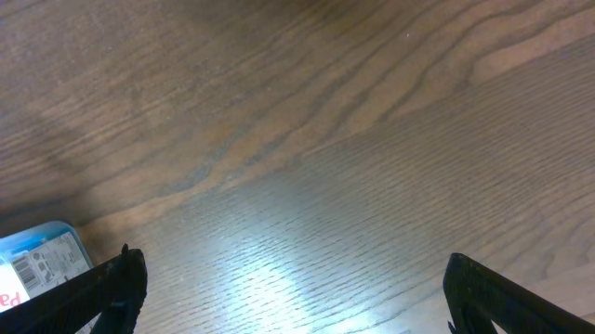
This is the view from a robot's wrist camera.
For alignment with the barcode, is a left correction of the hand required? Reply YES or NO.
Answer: YES
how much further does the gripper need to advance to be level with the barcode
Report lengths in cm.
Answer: 8.6 cm
